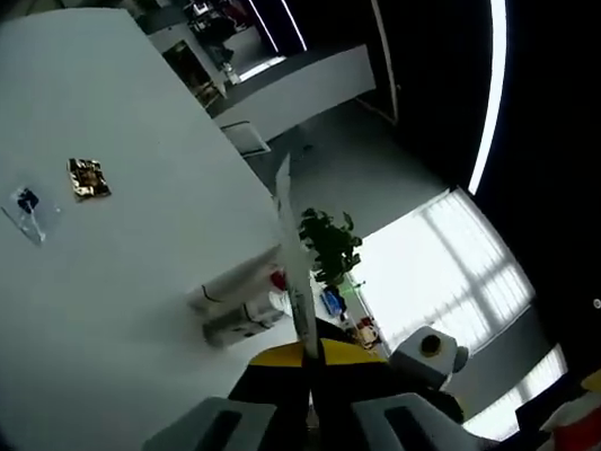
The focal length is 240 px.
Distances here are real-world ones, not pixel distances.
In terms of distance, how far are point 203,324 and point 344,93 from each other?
330.9cm

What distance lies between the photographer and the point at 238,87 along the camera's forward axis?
2.72 meters

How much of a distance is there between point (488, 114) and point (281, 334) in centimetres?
210.9

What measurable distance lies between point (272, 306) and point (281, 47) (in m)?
6.21

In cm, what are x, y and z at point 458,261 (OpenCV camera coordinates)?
(175.2, 38.4, 220.6)

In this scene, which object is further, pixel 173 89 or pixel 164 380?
pixel 173 89

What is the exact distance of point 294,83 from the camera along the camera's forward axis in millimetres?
2570

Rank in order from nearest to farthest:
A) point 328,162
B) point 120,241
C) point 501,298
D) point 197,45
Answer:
1. point 120,241
2. point 501,298
3. point 197,45
4. point 328,162

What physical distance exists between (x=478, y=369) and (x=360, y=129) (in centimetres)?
365.0

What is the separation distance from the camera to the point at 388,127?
11.004 ft

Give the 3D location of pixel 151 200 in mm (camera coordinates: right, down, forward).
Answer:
(-252, -44, 345)

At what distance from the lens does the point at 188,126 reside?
67.9 centimetres

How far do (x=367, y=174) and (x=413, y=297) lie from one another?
1701mm

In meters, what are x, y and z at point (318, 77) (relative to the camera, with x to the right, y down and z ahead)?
(0.217, -1.875, 2.587)

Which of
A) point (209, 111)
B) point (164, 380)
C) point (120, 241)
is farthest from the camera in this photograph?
point (209, 111)

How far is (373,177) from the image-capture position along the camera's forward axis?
3.03 metres

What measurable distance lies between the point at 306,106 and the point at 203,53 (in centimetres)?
153.4

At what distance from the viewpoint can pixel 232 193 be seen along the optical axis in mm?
797

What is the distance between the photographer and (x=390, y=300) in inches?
91.94

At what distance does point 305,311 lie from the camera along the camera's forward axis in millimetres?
95

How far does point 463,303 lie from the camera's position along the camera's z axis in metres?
1.98

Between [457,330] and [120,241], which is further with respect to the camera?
[457,330]

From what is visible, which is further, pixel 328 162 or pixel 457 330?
pixel 328 162
